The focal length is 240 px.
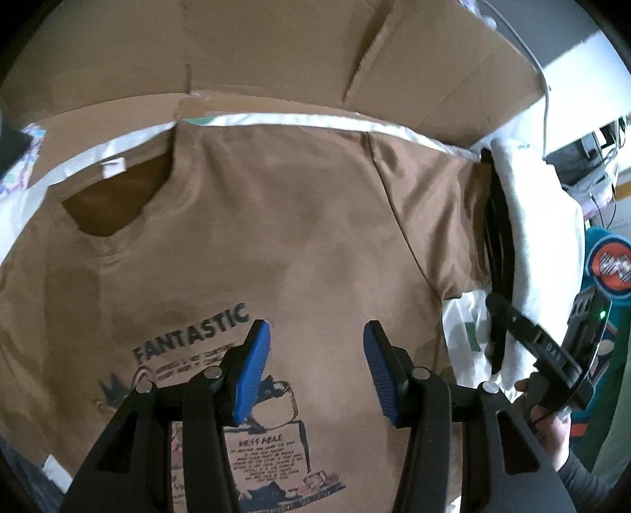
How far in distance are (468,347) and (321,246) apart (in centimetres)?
24.4

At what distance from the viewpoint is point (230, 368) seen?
77 mm

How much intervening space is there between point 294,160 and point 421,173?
175mm

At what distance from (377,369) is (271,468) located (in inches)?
7.16

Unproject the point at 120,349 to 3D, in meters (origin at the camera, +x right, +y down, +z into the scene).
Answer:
(-0.178, 0.077, 0.158)

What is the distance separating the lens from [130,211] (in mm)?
171

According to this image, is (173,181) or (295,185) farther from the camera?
(295,185)

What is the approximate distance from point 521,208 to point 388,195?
20.7cm

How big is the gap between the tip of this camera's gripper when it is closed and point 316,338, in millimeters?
87

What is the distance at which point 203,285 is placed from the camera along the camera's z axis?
199 millimetres

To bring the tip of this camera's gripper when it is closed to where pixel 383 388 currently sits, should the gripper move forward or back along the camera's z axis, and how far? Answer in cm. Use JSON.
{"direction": "back", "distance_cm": 5.1}

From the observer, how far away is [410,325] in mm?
267

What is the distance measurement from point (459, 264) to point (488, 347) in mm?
144

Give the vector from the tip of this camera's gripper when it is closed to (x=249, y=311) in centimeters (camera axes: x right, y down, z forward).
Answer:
(-5.6, 0.6, 6.8)

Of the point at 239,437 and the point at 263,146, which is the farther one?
the point at 263,146

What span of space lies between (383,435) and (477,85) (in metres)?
0.49

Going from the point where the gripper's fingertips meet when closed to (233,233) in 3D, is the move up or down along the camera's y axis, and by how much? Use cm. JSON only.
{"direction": "up", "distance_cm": 6.3}

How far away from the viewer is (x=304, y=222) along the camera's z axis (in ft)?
0.74

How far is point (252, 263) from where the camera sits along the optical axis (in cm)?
20.8

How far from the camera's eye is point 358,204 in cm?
25.7

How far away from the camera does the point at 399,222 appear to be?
27.9 cm

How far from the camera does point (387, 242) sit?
0.27m

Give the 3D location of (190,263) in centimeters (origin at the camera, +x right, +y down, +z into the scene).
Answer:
(-11.0, -0.1, 19.5)

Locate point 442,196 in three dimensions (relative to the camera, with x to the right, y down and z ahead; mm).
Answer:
(177, -94, 296)

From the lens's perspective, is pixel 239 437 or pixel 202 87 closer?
pixel 239 437
